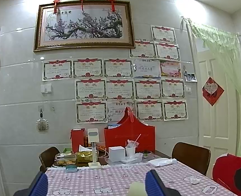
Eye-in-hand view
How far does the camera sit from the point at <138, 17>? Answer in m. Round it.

1.7

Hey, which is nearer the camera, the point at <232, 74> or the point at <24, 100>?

point at <24, 100>

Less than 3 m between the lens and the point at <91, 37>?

Yes.

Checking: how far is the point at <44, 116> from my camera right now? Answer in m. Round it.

1.4

